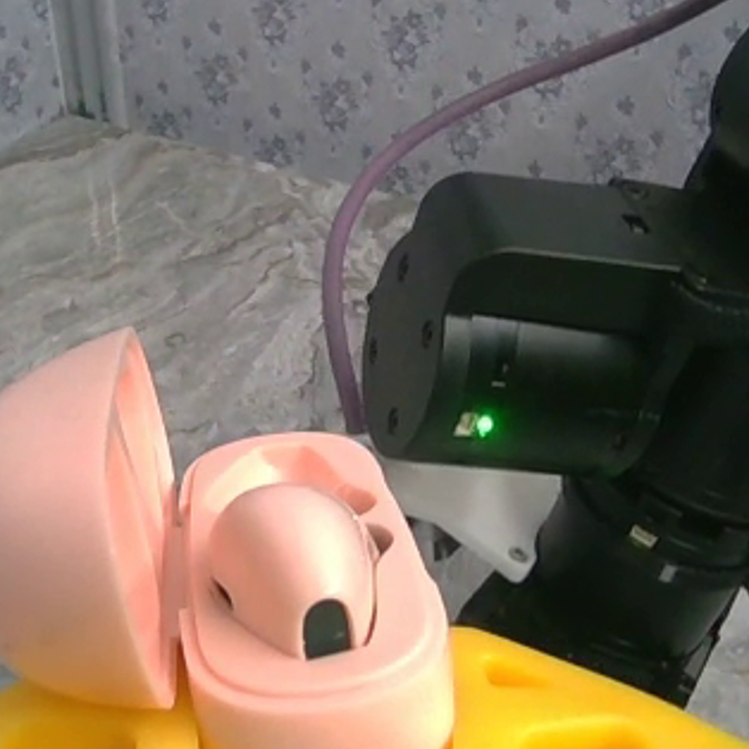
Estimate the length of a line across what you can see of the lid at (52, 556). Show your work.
Physical size: about 2.6 cm
Endpoints: (50, 362), (55, 691)
Size in the image = sqrt((55 - 50)^2 + (691 - 362)^2) = 329 px
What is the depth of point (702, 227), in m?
0.23
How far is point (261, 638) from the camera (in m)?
0.07
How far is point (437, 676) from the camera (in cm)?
6.8
